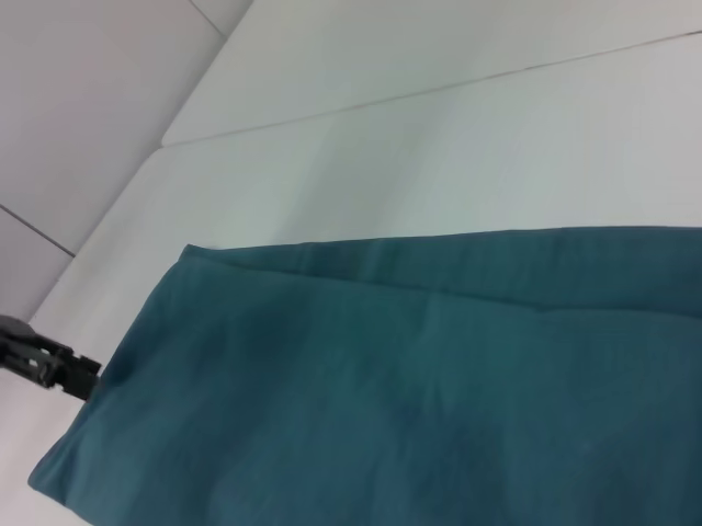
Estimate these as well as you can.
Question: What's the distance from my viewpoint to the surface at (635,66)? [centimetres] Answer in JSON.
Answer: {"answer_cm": 40.1}

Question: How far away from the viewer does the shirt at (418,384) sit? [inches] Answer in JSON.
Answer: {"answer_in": 13.8}

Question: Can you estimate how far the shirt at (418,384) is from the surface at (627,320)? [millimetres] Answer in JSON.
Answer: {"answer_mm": 110}

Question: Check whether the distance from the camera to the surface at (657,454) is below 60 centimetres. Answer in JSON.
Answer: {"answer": true}

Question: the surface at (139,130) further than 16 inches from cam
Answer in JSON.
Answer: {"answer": true}

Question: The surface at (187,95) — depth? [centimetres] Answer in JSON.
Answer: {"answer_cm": 95.4}

